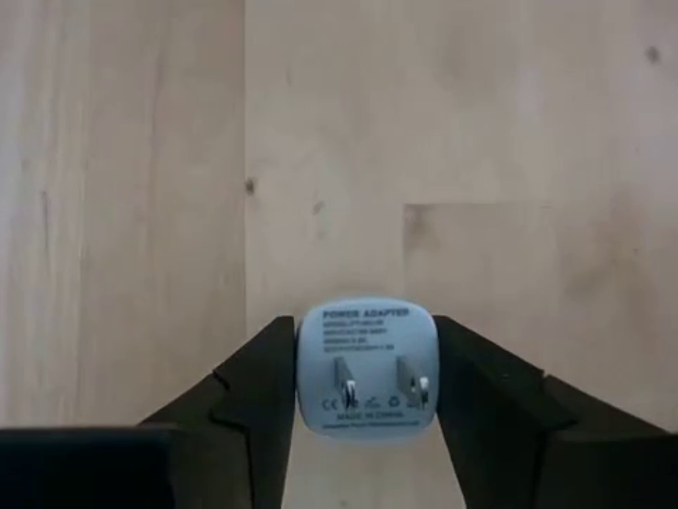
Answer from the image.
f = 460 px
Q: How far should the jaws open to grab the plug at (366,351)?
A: 2.7 cm
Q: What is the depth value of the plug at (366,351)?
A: 8.7 cm
